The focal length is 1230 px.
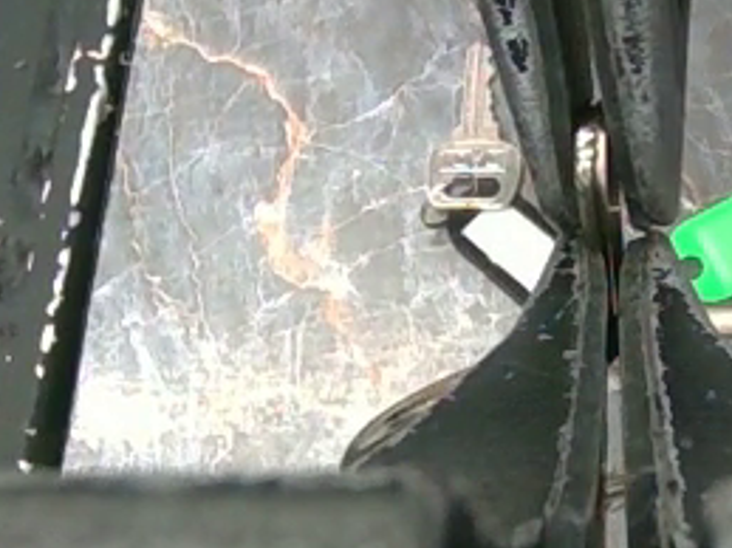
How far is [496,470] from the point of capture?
8.1cm

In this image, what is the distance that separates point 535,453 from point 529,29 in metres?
0.06

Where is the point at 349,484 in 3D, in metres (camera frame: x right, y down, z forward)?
(0.000, 0.006, 0.036)

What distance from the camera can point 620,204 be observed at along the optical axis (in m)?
0.14

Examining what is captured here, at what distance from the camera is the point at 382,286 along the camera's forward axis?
12.63 inches

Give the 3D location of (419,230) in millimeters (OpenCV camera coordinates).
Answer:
(15, -12, 325)

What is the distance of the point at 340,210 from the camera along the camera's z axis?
0.33 metres

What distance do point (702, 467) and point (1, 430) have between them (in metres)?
0.27

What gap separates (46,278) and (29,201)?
2.4cm

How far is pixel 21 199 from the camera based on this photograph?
1.152ft

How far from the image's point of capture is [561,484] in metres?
0.08

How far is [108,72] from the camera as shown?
1.188 feet

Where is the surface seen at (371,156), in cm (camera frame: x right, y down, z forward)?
(0.3, -3.2, 33.5)

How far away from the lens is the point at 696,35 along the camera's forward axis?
1.077 ft

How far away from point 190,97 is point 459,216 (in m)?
0.09

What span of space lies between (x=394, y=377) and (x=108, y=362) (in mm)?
72

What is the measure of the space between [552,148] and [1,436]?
0.753ft

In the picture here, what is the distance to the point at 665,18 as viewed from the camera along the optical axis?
12.3 centimetres
